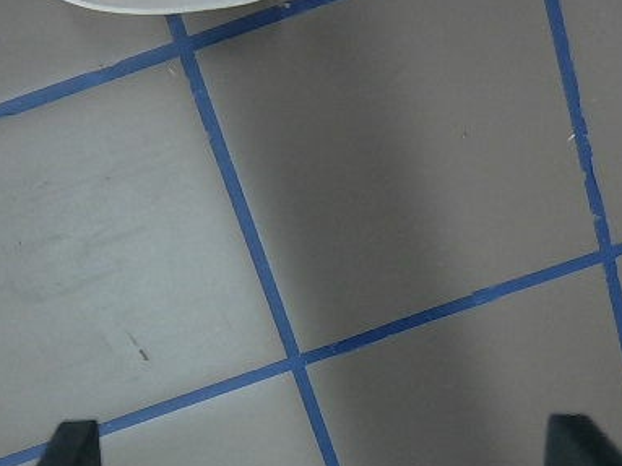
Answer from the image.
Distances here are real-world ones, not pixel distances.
**dist the spot at [408, 155] to the spot at [133, 435]?**
Roughly 11.2 inches in a straight line.

**Depth of the spot at [158, 213] from the viewer?**
20.3 inches or so.

**Depth-wise, which is further back, the spot at [564, 364] or the spot at [278, 0]?**
The spot at [564, 364] is the more distant one.

